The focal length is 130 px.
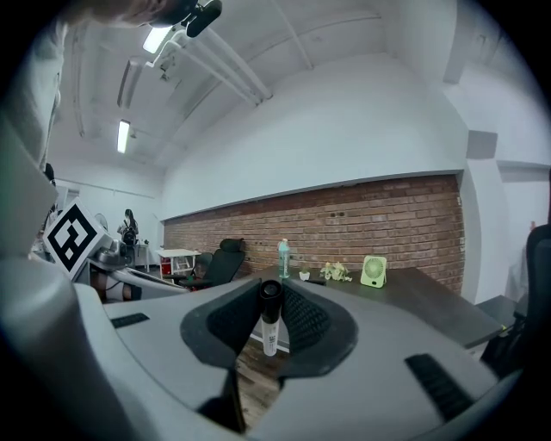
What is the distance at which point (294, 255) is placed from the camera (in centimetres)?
116.1

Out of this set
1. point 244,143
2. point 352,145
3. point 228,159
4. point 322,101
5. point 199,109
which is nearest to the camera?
point 352,145

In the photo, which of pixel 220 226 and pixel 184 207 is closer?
pixel 220 226

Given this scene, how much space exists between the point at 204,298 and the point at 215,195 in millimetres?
1804

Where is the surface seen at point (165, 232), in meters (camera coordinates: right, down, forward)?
(-3.293, 0.424, 3.217)

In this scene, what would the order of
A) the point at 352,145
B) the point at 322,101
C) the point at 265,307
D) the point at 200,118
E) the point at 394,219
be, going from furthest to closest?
the point at 200,118 > the point at 322,101 > the point at 352,145 > the point at 394,219 > the point at 265,307

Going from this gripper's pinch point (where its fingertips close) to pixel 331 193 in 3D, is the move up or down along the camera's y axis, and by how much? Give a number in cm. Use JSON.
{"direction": "up", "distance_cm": 26.3}

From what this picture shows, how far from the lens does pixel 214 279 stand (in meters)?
1.19

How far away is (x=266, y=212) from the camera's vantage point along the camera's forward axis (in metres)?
1.37

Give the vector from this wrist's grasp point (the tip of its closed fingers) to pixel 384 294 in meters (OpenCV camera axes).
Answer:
(0.529, 0.313, 0.356)

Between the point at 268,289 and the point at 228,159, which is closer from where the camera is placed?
the point at 268,289

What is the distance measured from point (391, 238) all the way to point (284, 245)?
2.659ft

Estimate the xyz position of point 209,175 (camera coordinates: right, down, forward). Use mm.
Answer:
(-1006, -652, 1813)

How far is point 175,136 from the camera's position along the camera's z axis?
7.388 ft

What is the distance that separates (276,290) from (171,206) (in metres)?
3.62

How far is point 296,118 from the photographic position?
1.13 metres

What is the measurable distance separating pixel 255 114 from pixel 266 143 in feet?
2.08

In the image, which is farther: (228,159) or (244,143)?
(228,159)

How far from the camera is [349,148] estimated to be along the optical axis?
865 mm

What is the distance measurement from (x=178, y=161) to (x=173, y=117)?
1.26m

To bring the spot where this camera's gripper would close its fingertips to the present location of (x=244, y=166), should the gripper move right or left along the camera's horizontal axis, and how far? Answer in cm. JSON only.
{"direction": "left", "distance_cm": 35.8}

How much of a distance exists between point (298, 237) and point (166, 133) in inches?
144.54

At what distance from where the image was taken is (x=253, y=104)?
148.0cm

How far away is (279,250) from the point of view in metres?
0.92

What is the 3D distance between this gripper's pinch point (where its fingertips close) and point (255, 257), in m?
1.35

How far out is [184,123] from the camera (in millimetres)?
1950

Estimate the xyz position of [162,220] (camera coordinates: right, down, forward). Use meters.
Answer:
(-3.397, 0.088, 3.184)
